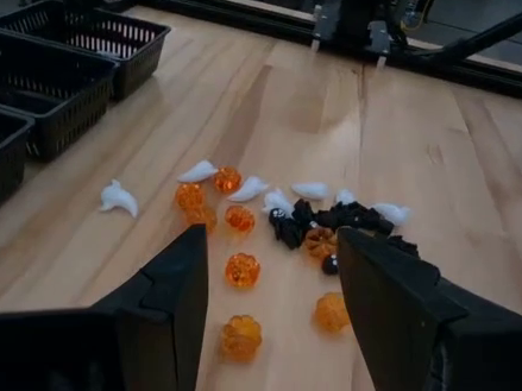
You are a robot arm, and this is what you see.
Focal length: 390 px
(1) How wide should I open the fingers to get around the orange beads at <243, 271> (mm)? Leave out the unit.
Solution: 22
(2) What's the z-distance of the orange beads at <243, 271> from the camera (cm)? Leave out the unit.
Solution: 24.8
